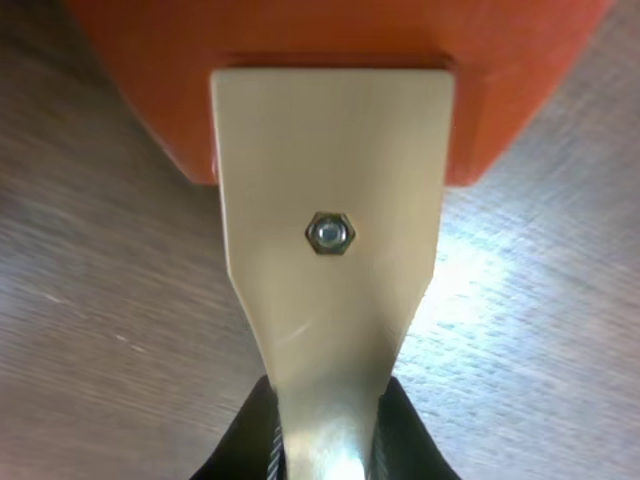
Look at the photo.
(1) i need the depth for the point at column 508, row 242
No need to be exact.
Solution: The point at column 508, row 242 sits about 0.10 m away.
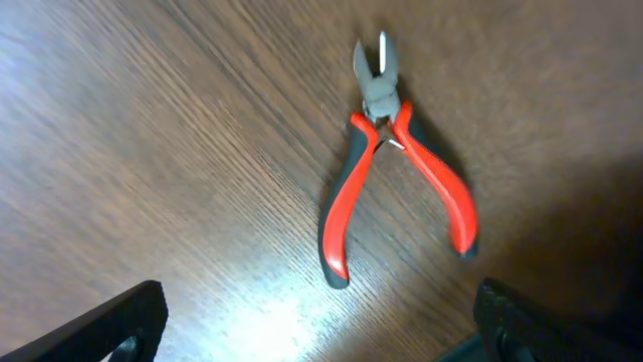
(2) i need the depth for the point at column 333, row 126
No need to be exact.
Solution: The point at column 333, row 126 sits about 0.14 m away.
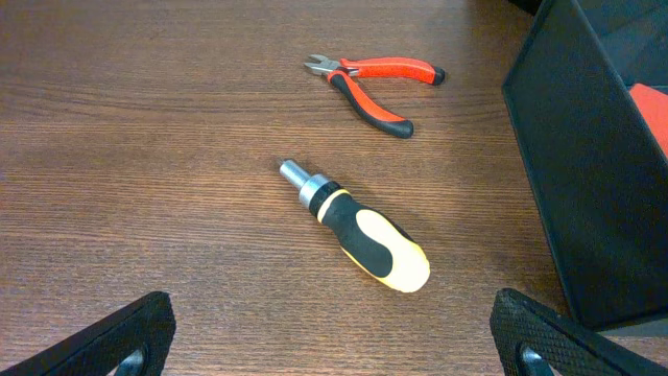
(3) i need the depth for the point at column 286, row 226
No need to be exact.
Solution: The point at column 286, row 226 sits about 0.21 m away.
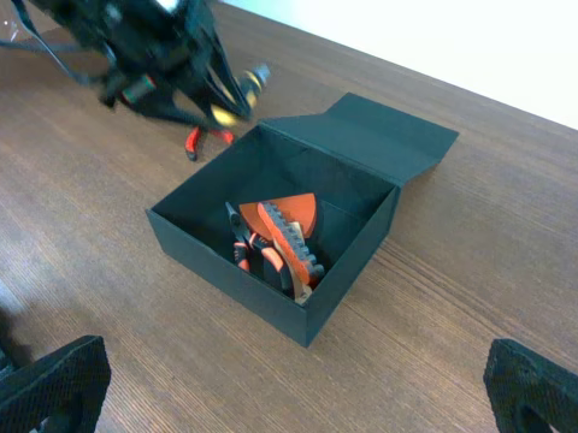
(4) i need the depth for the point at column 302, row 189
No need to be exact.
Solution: The point at column 302, row 189 sits about 0.52 m away.
